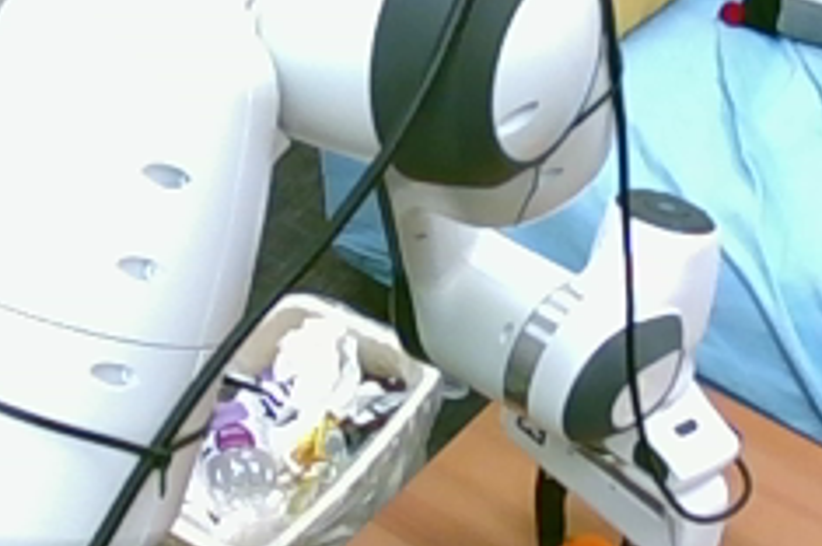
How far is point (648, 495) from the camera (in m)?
0.988
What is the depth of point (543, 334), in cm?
84.9
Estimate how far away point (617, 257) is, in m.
0.870
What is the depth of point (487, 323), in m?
0.866
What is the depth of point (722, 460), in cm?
95.6
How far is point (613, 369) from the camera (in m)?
0.836
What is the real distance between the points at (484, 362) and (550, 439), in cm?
19.5
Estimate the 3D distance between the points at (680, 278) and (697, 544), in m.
0.203
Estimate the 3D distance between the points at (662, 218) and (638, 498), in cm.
21.8
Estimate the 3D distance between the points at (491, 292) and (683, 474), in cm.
18.8
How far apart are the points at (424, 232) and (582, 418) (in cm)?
15.0
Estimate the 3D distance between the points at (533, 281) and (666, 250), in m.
0.086
